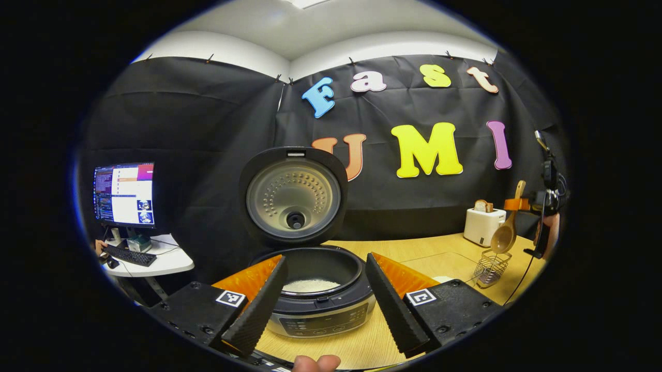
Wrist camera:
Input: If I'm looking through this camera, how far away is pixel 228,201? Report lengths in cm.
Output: 79.9 cm
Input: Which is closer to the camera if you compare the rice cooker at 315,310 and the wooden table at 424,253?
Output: the rice cooker
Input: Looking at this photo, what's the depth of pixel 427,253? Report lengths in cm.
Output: 51.3 cm
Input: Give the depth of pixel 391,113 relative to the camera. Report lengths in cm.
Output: 72.2 cm
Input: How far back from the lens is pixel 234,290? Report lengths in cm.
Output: 7.2 cm
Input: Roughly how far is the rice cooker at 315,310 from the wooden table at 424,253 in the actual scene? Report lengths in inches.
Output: 22.2 in
